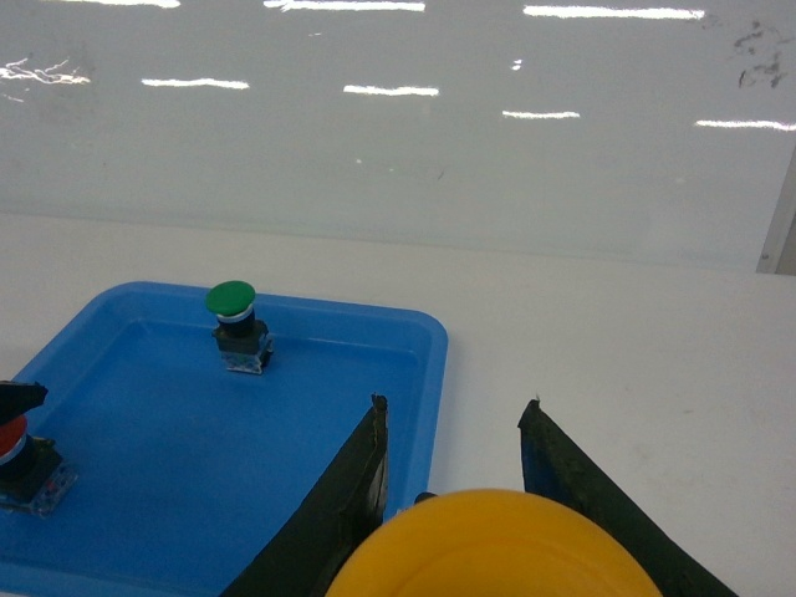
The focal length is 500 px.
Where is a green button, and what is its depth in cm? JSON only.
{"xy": [230, 297], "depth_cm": 37.9}
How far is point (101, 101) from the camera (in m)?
0.580
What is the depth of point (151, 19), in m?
0.530
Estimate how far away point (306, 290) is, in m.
0.508
